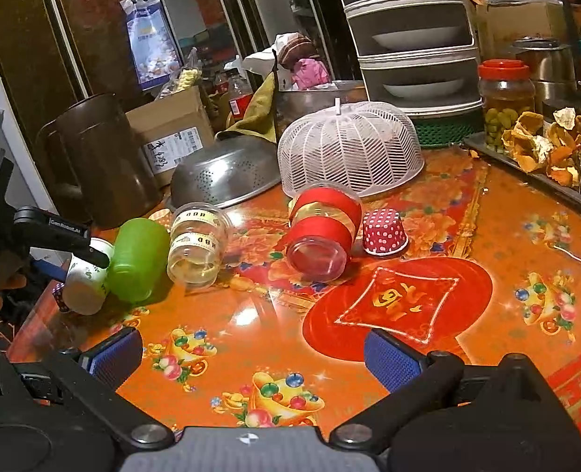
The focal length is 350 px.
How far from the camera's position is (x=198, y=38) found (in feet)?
3.491

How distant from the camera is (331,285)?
32.8 cm

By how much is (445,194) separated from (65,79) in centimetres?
128.4

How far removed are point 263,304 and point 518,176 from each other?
1.265ft

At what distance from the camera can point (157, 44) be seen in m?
1.003

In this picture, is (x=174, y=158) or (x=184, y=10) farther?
(x=184, y=10)

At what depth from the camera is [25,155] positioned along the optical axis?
148.6 cm

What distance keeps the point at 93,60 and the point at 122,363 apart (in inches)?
51.30

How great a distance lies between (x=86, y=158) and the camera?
22.76 inches

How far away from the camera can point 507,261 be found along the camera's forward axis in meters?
0.285

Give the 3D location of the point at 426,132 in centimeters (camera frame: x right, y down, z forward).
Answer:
(23.7, -17.8, 55.4)

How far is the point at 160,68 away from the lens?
3.361ft

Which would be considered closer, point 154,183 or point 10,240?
point 10,240

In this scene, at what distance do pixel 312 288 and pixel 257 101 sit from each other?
55.2 centimetres

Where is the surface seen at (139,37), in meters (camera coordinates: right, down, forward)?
(-0.498, -0.696, 0.981)

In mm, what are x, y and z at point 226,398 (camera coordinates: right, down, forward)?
(-46, 122, 240)

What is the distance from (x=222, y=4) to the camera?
1.049 meters

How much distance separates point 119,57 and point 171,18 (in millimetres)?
234

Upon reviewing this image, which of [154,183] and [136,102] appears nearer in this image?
[154,183]

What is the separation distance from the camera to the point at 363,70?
0.620 metres

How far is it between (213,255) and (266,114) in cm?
48.3

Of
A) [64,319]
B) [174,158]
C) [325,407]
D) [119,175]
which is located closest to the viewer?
[325,407]

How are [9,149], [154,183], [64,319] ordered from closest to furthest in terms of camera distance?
[64,319], [154,183], [9,149]
